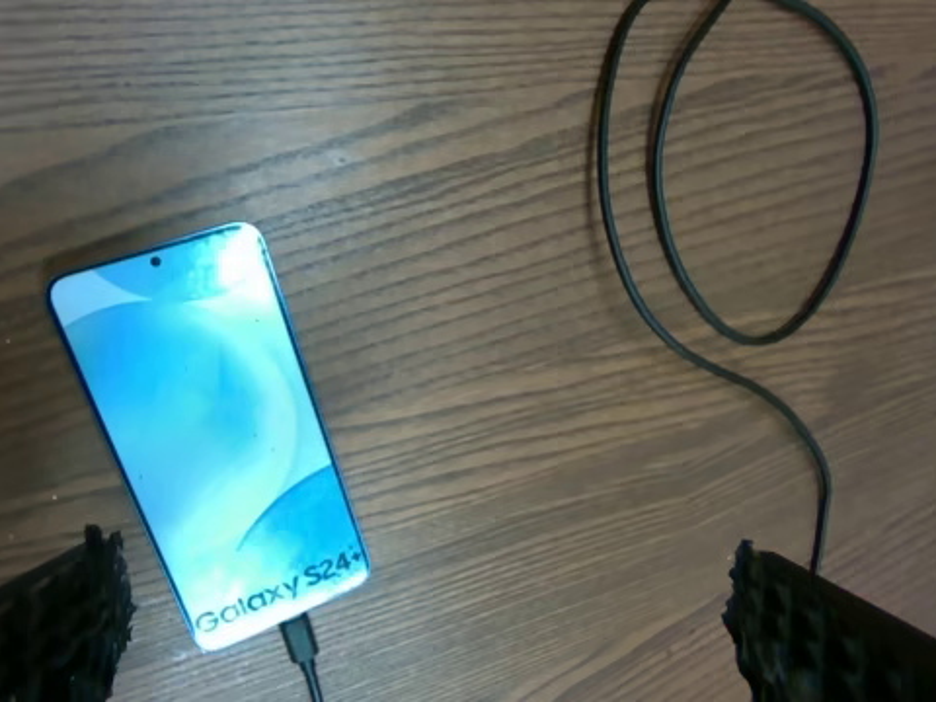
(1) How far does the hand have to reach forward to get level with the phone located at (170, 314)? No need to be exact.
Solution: 5 in.
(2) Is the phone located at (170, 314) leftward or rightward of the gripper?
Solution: Left.
